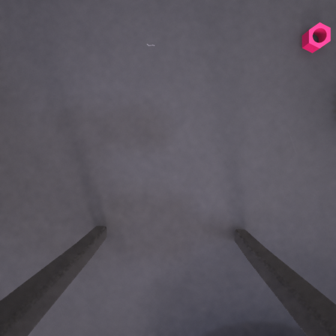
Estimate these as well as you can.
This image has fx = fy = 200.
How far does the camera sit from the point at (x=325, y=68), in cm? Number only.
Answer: 13
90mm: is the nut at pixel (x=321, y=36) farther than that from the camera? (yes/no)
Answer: yes
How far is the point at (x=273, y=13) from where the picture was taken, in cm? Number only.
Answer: 13
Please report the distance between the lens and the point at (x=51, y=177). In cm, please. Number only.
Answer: 14
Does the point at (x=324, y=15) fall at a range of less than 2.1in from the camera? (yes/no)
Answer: no
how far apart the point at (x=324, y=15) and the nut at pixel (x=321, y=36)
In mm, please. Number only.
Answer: 14
